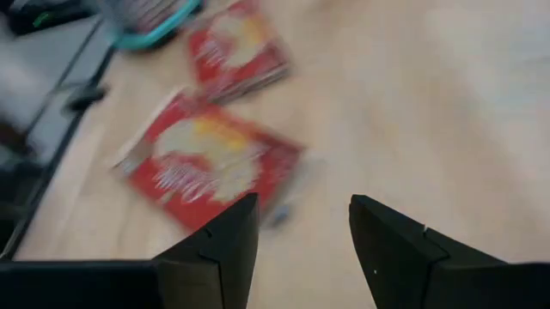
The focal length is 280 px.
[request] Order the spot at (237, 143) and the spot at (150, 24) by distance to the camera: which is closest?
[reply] The spot at (237, 143).
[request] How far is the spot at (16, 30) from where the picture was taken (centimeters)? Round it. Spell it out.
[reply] Fifty-two centimetres.
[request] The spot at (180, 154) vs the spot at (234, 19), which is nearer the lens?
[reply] The spot at (180, 154).
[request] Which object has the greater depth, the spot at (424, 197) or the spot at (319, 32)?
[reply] The spot at (319, 32).
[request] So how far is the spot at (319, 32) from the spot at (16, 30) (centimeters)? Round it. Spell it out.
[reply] Fifty-nine centimetres.
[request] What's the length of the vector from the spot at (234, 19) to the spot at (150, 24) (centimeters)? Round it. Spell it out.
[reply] Twelve centimetres.
